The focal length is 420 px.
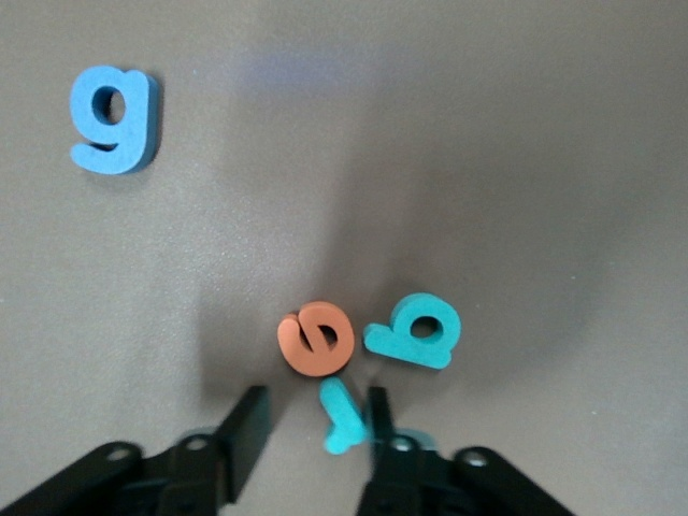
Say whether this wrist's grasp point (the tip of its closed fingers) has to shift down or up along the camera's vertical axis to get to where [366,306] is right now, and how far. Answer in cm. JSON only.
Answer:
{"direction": "up", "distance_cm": 4.3}

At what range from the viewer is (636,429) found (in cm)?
16.4

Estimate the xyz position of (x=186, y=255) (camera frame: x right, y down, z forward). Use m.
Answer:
(-0.056, -0.002, 0.145)

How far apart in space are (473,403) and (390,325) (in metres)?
0.047

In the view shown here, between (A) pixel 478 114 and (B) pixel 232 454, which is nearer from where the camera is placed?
(B) pixel 232 454

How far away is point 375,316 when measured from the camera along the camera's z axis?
0.497ft

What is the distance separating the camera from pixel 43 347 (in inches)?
5.80

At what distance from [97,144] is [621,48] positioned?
0.591 ft

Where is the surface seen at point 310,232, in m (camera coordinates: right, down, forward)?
(-0.013, -0.009, 0.146)

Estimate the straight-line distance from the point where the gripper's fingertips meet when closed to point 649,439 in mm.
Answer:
133

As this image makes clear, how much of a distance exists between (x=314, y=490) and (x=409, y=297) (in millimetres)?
85

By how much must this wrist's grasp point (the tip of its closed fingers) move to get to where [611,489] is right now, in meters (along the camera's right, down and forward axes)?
(0.118, 0.034, 0.004)

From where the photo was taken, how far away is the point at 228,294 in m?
0.148

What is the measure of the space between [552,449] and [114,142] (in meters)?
0.195

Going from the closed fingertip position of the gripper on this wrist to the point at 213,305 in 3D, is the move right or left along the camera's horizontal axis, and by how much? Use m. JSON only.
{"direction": "left", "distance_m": 0.037}

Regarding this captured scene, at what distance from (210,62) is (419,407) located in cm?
14.3

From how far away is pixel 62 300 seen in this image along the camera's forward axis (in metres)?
0.145

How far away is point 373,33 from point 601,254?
0.113 m

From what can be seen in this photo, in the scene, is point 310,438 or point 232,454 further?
point 310,438

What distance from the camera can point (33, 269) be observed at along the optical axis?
5.64 inches

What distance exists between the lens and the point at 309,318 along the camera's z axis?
0.142 m

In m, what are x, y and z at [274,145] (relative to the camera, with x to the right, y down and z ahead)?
(-0.024, -0.039, 0.141)

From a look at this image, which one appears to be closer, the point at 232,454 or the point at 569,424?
the point at 232,454

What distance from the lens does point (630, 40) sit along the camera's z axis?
14.1cm

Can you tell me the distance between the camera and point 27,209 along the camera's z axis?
0.140 m
